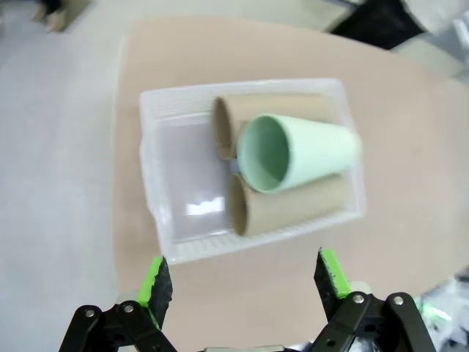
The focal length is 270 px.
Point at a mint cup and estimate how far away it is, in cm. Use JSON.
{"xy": [305, 142], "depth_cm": 25.9}
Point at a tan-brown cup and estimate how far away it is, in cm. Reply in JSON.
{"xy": [256, 213], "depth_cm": 30.9}
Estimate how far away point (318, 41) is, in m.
0.445
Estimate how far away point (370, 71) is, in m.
0.470
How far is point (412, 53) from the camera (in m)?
1.825
